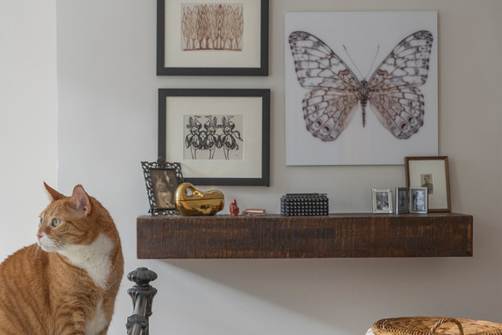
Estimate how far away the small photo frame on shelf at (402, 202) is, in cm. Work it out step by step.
Endpoints: (402, 187), (402, 214)
Physical span ≈ 10.2 cm
Span in the image = 214 − 187 = 27 px
Focal length ≈ 700 px
Distance = focal length × physical span / span in the image = 700 × 10.2 / 27 = 264.4 cm
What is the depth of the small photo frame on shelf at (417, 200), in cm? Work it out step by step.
Endpoints: (420, 186), (420, 214)
Physical span ≈ 10.4 cm
Span in the image = 214 − 186 = 28 px
Distance = focal length × physical span / span in the image = 700 × 10.4 / 28 = 260.0 cm
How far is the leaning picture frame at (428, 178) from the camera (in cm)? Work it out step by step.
Endpoints: (429, 156), (429, 212)
Physical span ≈ 21.6 cm
Span in the image = 212 − 156 = 56 px
Distance = focal length × physical span / span in the image = 700 × 21.6 / 56 = 270.0 cm
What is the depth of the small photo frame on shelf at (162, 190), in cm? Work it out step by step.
Endpoints: (161, 158), (161, 215)
Physical span ≈ 20.8 cm
Span in the image = 215 − 158 = 57 px
Distance = focal length × physical span / span in the image = 700 × 20.8 / 57 = 255.4 cm
